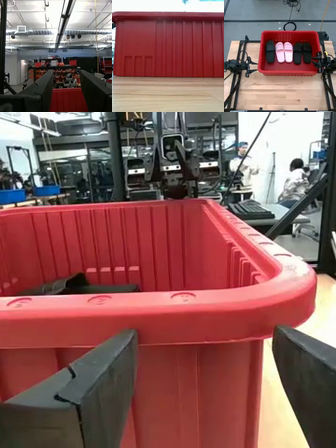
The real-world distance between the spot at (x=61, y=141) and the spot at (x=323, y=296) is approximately 6092 mm.
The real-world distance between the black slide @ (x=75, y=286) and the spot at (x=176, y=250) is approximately 227 mm.
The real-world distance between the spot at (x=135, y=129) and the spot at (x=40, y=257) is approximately 919 mm.
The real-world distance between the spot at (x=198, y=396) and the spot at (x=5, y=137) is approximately 6151 mm.
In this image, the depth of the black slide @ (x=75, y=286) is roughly 634 mm.
